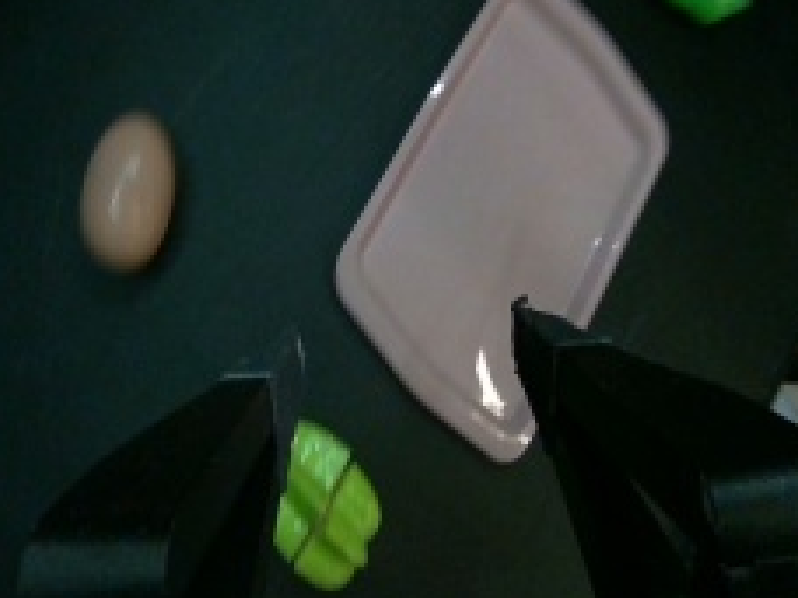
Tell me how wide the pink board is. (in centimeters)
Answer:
14.6 cm
